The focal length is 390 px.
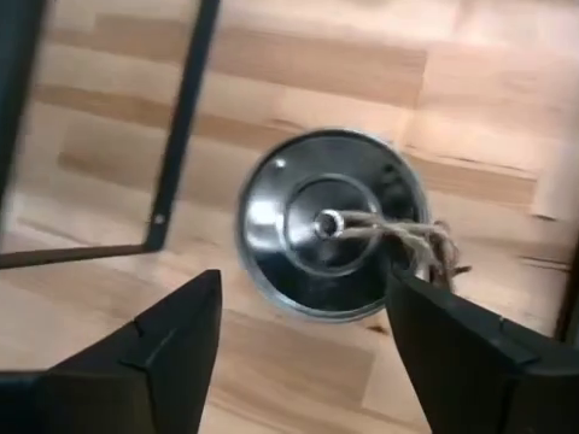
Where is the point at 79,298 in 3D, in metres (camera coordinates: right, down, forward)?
(-0.151, 0.058, 0.271)

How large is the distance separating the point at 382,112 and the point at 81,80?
0.22m

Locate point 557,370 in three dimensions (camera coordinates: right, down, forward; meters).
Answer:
(0.038, 0.022, 0.056)

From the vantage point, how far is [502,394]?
2.46 inches

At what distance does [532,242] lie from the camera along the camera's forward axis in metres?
0.23

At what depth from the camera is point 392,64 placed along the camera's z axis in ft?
0.80

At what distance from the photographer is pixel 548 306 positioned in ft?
0.74

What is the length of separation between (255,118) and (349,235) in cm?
10.0

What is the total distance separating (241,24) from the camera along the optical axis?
0.855 feet

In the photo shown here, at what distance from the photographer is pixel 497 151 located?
0.765ft

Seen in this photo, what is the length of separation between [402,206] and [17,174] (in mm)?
276

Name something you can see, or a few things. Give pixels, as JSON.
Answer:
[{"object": "twine tie", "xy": [361, 232]}]

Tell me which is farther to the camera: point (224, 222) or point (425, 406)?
point (224, 222)

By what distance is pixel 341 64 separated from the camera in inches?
9.81

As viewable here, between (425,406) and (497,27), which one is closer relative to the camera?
(425,406)

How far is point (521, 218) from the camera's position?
231 millimetres

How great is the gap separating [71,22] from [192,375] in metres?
0.30

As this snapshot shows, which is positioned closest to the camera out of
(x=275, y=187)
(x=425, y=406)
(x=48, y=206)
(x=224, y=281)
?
(x=425, y=406)
